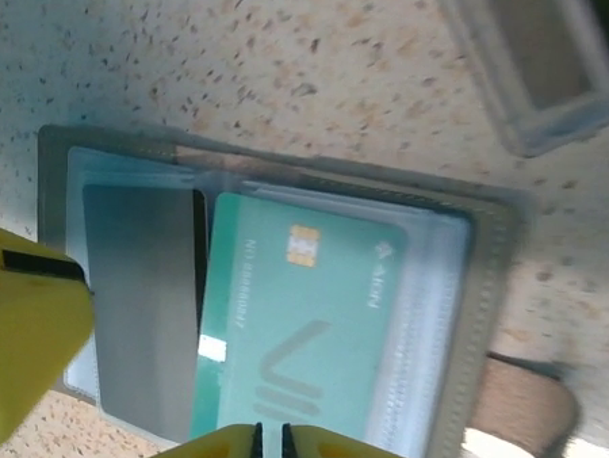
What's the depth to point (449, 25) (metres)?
Approx. 0.137 metres
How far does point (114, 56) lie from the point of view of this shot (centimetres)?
Approx. 17.7 centimetres
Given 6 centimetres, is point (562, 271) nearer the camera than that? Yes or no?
No
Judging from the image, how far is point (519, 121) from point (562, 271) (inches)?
Approx. 1.5 inches
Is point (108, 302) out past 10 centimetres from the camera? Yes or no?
Yes
